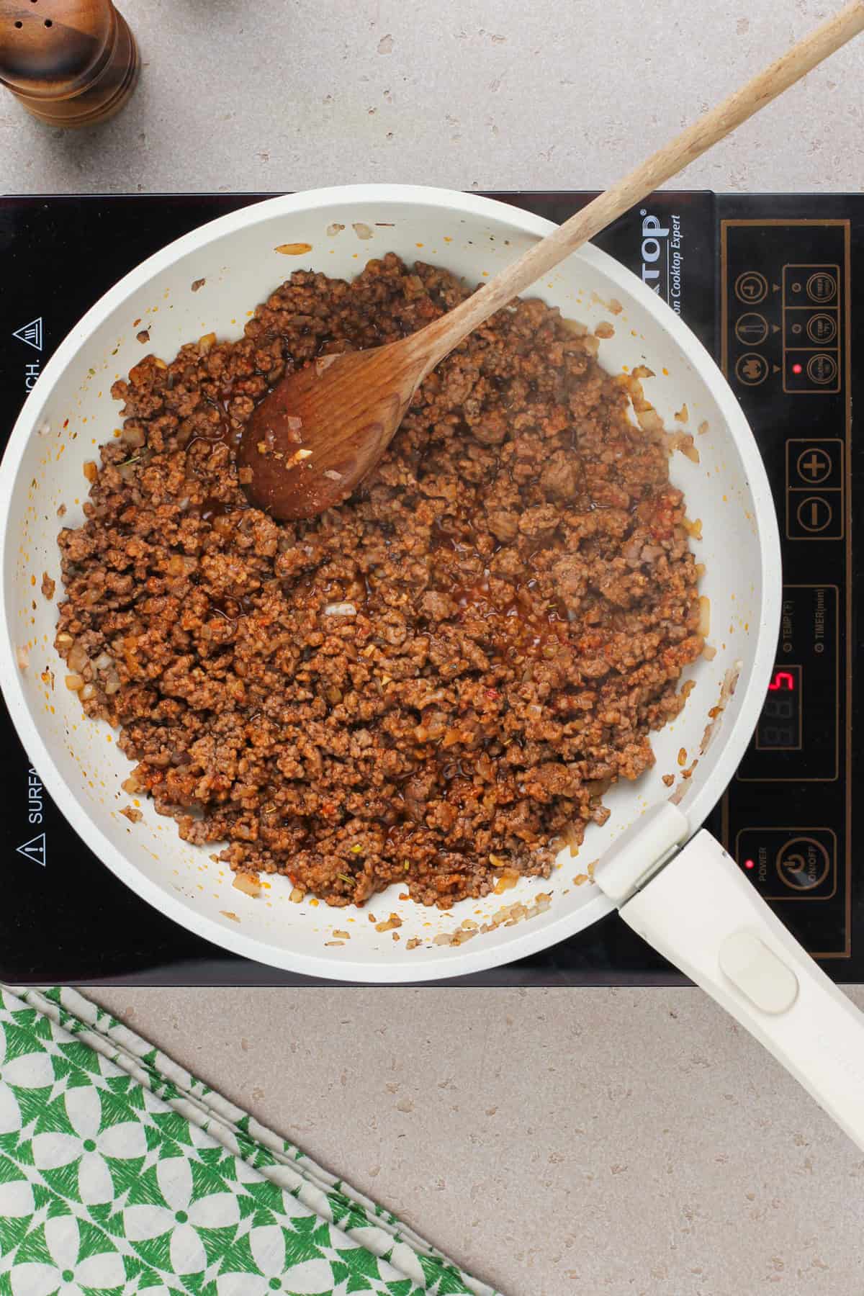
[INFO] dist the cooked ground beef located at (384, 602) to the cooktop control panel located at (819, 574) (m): 0.157
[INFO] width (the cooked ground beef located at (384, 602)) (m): 0.226
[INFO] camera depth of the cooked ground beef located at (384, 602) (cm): 53.3
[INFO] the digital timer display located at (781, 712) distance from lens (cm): 53.0
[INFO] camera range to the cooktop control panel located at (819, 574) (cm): 52.7
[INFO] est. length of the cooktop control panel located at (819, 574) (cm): 26.2
